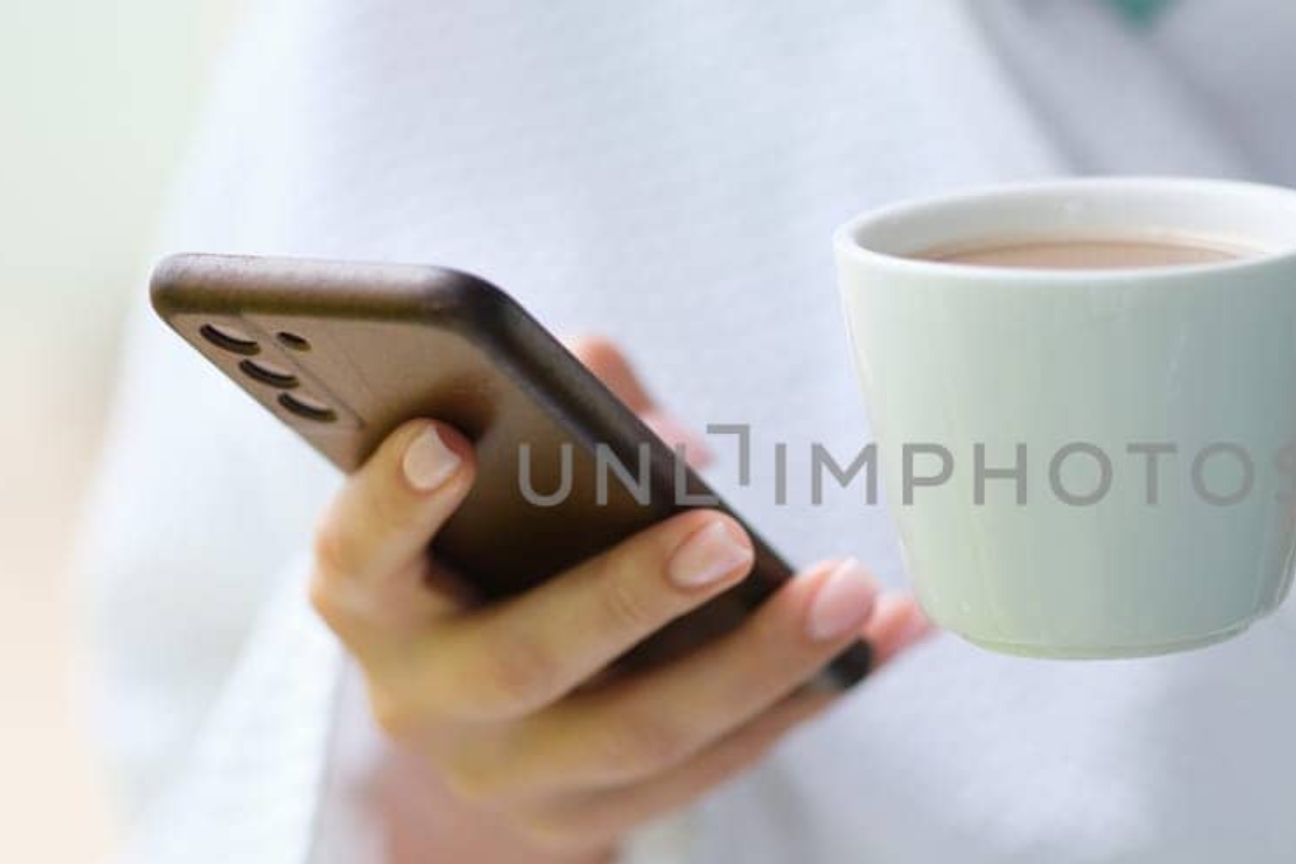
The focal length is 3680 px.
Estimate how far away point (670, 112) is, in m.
0.915
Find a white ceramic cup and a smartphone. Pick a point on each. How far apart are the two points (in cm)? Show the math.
White ceramic cup: pixel (1123, 404), depth ≈ 58.8 cm
Smartphone: pixel (474, 387), depth ≈ 62.5 cm
Difference across the image ≈ 10.8 cm
Depth difference = 62.5 - 58.8 = 3.7 cm
Total distance = sqrt(difference across the image^2 + depth difference^2) = sqrt(10.8^2 + 3.7^2) = 11.4 cm
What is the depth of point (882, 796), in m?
0.895
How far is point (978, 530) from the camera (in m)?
0.620
